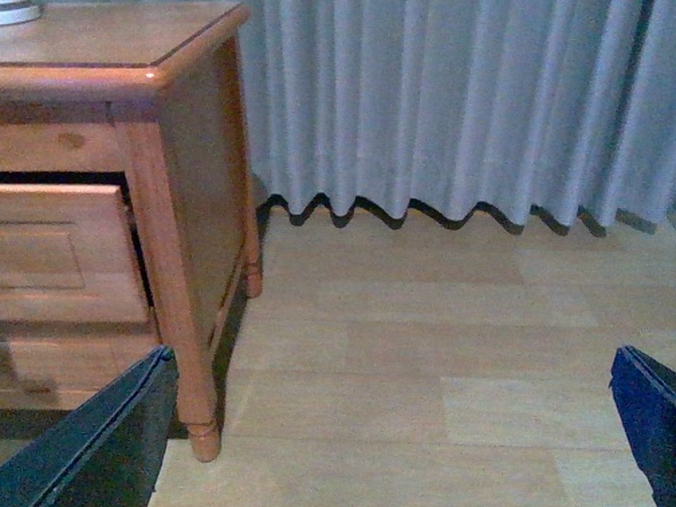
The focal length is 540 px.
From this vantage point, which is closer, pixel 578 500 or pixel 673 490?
pixel 673 490

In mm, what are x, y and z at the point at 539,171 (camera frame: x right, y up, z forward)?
(441, 180, 1153)

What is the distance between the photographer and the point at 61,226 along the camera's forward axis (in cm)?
50.4

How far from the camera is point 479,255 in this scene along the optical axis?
1.114 m

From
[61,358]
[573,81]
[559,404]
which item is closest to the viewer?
[61,358]

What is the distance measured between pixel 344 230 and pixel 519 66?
0.495 m

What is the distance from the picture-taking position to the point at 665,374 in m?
0.089

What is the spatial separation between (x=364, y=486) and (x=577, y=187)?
2.586 feet

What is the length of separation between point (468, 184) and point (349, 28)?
0.413m

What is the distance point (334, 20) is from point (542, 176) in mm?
558

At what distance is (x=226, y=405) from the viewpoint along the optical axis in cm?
78.9

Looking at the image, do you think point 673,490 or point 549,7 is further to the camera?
point 549,7

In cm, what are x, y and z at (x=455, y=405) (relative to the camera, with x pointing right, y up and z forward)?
(17.3, -22.4, 78.5)

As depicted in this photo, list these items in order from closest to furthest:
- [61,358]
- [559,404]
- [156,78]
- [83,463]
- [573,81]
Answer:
[83,463] < [156,78] < [61,358] < [559,404] < [573,81]

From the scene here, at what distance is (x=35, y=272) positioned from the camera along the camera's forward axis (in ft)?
1.737

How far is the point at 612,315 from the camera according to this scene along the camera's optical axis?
950 millimetres

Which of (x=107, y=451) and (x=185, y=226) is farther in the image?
(x=185, y=226)

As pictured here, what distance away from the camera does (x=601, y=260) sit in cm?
109.2

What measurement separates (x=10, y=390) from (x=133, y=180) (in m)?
0.330

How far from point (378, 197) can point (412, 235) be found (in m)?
0.114

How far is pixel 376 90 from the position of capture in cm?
103.5

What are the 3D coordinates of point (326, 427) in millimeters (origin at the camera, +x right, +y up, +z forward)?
(-16, -244, 754)

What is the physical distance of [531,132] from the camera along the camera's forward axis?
105.9 cm
